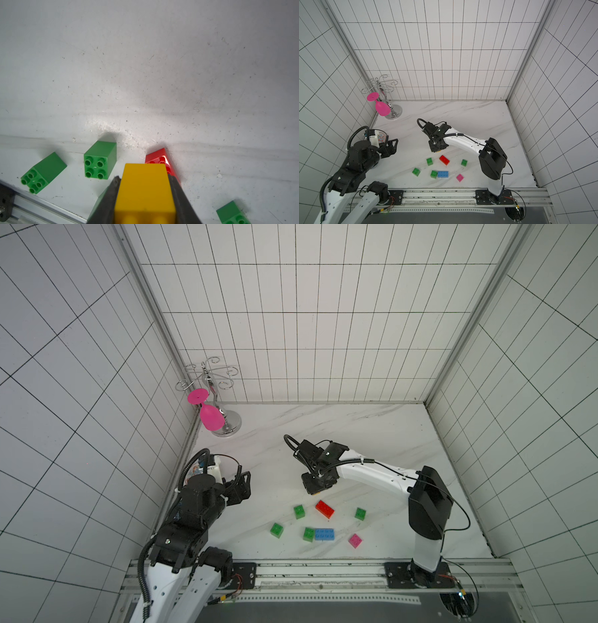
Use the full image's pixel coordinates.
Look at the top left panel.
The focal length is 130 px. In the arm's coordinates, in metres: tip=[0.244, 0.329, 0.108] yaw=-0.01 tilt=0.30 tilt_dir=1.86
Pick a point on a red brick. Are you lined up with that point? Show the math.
Red brick: pixel (161, 159)
Going straight down, the gripper lands at: (151, 137)
Gap right in the image ≈ 0.015 m
Gap up in the image ≈ -0.024 m
Image right, in the arm's axes = (cos(yaw), sin(yaw)) = (cos(-0.01), sin(-0.01)) = (1.000, -0.010)
Image up, in the arm's axes = (-sin(yaw), cos(yaw)) = (0.010, 1.000)
Move = gap right × image right + gap up × image up = 0.015 × (1.000, -0.010) + (-0.024) × (0.010, 1.000) = (0.015, -0.024) m
New position = tip + move = (0.244, 0.329) + (0.015, -0.024) = (0.259, 0.305) m
Distance to move = √(0.015² + (-0.024)²) = 0.028 m
Lined up (within 0.02 m)? 0.028 ≥ 0.02, so no
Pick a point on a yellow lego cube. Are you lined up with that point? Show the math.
Yellow lego cube: pixel (145, 192)
Going straight down, the gripper lands at: (151, 137)
Gap right in the image ≈ 0.002 m
Gap up in the image ≈ 0.012 m (as if seen from straight overhead; perspective puts the point's pixel below the landing spot)
Image right, in the arm's axes = (cos(yaw), sin(yaw)) = (cos(-0.01), sin(-0.01)) = (1.000, -0.010)
Image up, in the arm's axes = (-sin(yaw), cos(yaw)) = (0.010, 1.000)
Move = gap right × image right + gap up × image up = 0.002 × (1.000, -0.010) + 0.012 × (0.010, 1.000) = (0.002, 0.012) m
New position = tip + move = (0.244, 0.329) + (0.002, 0.012) = (0.246, 0.341) m
Distance to move = √(0.002² + 0.012²) = 0.012 m
Lined up (within 0.02 m)? 0.012 < 0.02, so yes
